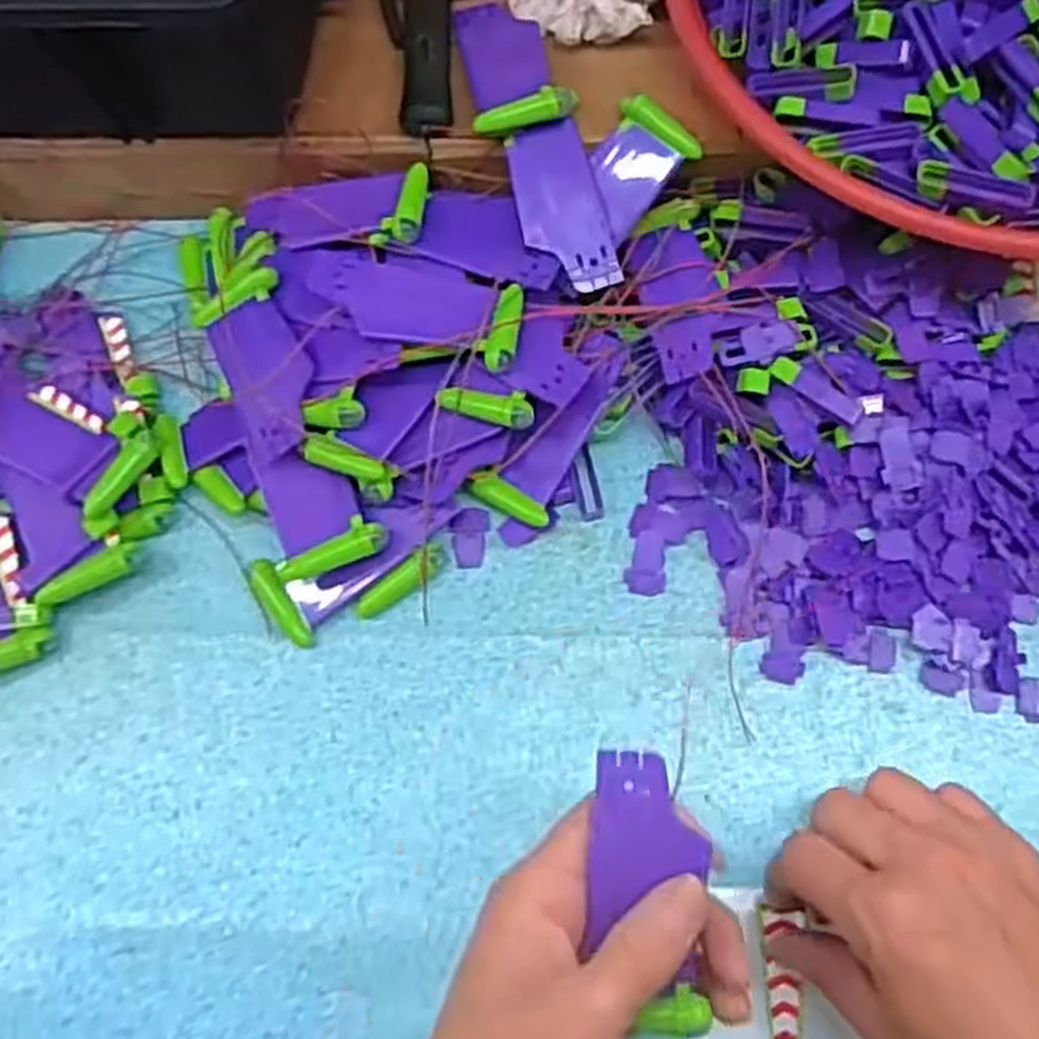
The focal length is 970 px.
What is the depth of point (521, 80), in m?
0.44
